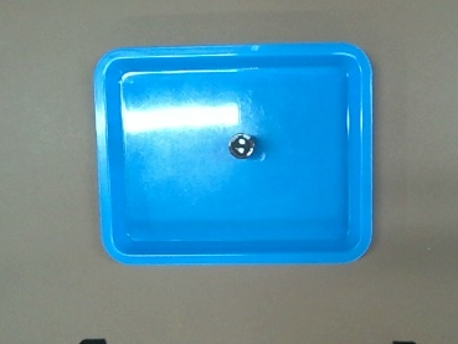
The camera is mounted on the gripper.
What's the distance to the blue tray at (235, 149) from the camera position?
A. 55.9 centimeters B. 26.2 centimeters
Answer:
A. 55.9 centimeters
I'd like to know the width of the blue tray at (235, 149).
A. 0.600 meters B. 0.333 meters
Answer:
B. 0.333 meters
